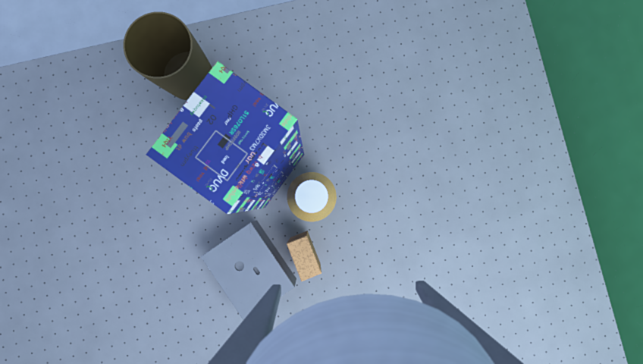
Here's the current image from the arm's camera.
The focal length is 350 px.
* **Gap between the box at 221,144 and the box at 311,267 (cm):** 5.0 centimetres
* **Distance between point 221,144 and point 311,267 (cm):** 19.0 centimetres
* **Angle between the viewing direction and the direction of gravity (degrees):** 3 degrees
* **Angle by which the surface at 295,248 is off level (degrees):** 0 degrees
